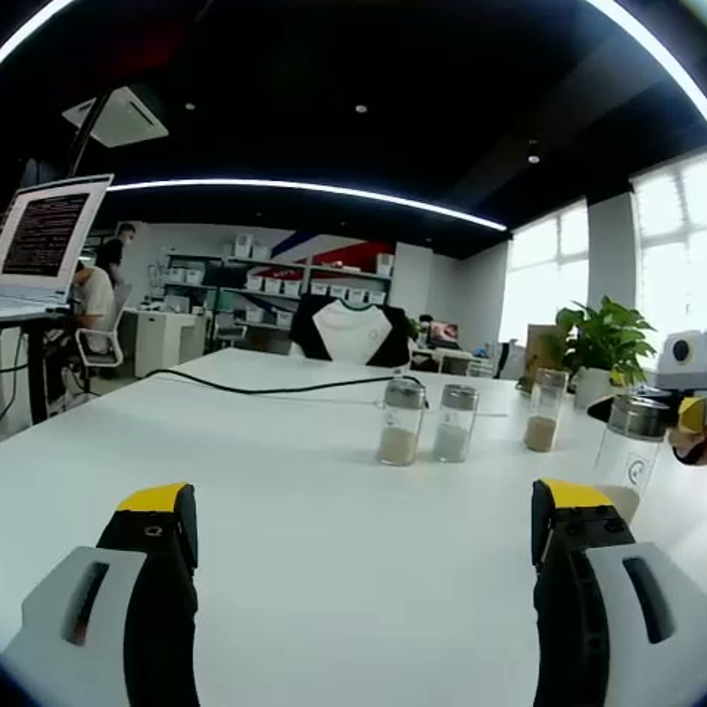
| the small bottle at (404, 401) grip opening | 0.042 metres |
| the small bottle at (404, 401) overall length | 0.093 metres |
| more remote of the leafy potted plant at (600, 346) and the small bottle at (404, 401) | The leafy potted plant |
